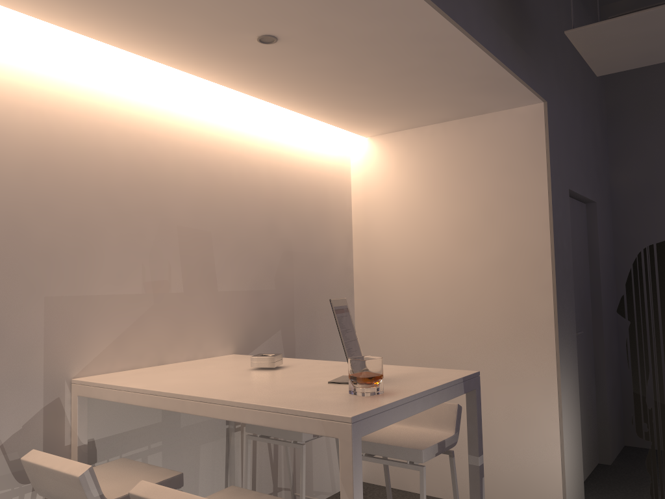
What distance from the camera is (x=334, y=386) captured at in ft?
7.26

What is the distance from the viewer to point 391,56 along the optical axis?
2857mm

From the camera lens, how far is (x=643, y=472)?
4389 millimetres

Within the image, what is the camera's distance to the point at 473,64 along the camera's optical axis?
2989 mm

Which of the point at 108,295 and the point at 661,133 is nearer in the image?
the point at 108,295

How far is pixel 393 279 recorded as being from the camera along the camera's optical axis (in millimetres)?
4241

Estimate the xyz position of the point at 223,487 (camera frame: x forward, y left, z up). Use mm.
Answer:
(3247, 613, -1342)

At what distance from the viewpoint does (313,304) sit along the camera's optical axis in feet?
13.2

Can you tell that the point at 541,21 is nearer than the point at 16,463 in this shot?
No

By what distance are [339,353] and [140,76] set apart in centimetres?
233

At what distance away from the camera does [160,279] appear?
9.76 feet

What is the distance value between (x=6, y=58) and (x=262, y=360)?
170 centimetres

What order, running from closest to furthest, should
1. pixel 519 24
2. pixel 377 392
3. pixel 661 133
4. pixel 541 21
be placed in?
pixel 377 392, pixel 519 24, pixel 541 21, pixel 661 133

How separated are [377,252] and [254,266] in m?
1.13

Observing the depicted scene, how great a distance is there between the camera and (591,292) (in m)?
4.70

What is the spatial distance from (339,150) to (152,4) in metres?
2.26

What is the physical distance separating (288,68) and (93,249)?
4.33ft

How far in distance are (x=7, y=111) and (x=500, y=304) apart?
296 centimetres

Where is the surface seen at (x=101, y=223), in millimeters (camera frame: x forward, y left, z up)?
(2723, 1091, 124)

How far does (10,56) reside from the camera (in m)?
2.42

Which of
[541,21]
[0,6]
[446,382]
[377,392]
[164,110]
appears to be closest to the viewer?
[377,392]

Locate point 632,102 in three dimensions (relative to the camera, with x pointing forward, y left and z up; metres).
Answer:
(5.16, -2.69, 1.31)
